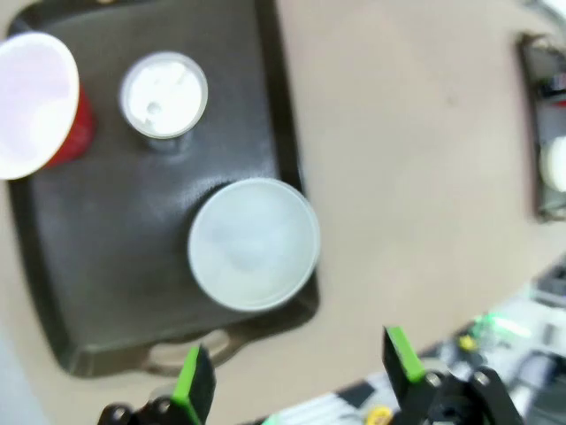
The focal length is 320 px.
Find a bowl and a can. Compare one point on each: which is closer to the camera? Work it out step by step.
Bowl: pixel (254, 243), depth ~ 31.1 cm
Can: pixel (164, 95), depth ~ 17.2 cm
Compare the depths: 17.2 < 31.1
Answer: can
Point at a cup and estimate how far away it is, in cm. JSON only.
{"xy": [36, 102], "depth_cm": 15.3}
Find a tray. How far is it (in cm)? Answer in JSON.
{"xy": [106, 229], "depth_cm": 27.1}
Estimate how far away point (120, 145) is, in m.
0.27
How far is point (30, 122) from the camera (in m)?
0.15
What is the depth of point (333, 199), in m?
0.35
